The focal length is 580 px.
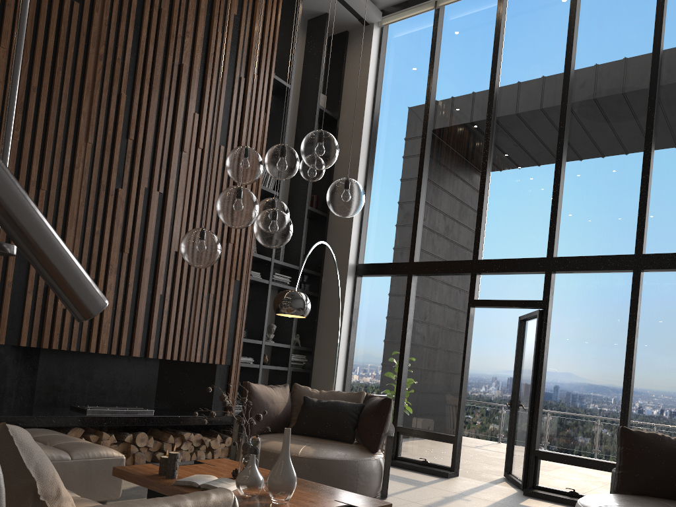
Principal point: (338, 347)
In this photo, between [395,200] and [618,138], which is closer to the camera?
[618,138]

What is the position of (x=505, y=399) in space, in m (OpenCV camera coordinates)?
(7.00, 2.18, 24.16)

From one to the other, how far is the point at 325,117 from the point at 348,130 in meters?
0.37

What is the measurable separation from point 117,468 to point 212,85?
428cm

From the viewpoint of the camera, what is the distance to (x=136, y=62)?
5.35 m

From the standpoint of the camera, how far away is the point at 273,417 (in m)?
5.46

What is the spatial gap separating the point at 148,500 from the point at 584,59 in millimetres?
6574

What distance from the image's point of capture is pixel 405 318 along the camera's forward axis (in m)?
7.20

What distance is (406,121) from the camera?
7594 millimetres

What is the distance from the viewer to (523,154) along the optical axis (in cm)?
657

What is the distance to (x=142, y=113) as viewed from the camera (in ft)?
17.7

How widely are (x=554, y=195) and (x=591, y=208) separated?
404 millimetres

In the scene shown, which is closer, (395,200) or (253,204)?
(253,204)

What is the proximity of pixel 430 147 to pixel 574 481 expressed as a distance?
14.3ft

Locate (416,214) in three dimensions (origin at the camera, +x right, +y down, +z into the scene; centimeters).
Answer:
(98, -167, 725)

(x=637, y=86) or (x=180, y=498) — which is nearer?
(x=180, y=498)

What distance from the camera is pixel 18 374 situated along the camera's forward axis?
486cm

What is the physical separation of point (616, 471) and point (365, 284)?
13.8 ft

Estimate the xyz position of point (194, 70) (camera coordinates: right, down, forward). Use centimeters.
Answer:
(-145, -279, 582)

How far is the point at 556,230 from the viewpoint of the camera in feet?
20.3

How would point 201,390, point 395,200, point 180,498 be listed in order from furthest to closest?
point 395,200 > point 201,390 > point 180,498

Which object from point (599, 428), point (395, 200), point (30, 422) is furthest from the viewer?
point (395, 200)

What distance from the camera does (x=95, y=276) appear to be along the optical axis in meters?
5.16
